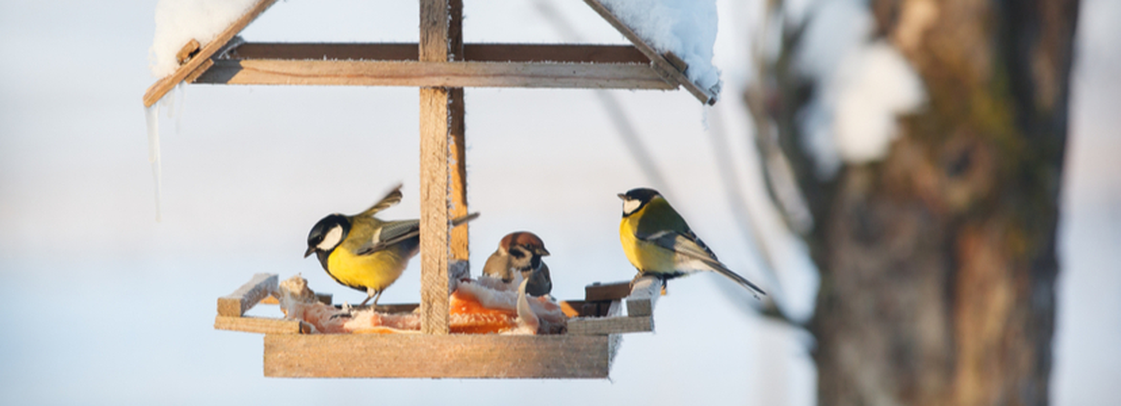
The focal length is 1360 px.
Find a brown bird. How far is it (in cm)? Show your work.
Location: (521, 261)
Opposite edges: (498, 245), (551, 284)
Size in the image = sqrt((551 - 498)**2 + (284 - 245)**2) = 66 px
Physical size ~ 5.5 cm
Distance = focal length * physical size / size in the image = 1360 * 5.5 / 66 = 113.3 cm
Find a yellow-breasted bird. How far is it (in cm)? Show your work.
Location: (367, 246)
Opposite edges: (305, 257), (478, 215)
Size in the image = sqrt((478 - 305)**2 + (257 - 215)**2) = 178 px
Physical size ~ 13.9 cm
Distance = focal length * physical size / size in the image = 1360 * 13.9 / 178 = 106.2 cm
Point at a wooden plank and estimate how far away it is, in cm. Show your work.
Location: (435, 76)
Opposite edges: (199, 76), (670, 84)
Size in the image = sqrt((670 - 199)**2 + (84 - 76)**2) = 471 px
Physical size ~ 30.7 cm
Distance = focal length * physical size / size in the image = 1360 * 30.7 / 471 = 88.6 cm
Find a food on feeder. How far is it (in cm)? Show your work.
Location: (462, 317)
Opposite edges: (280, 309), (565, 317)
Size in the image = sqrt((565 - 280)**2 + (317 - 309)**2) = 285 px
Physical size ~ 20.1 cm
Distance = focal length * physical size / size in the image = 1360 * 20.1 / 285 = 95.9 cm
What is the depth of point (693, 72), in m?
0.881
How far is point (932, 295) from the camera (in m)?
0.620
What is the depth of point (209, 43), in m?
0.896
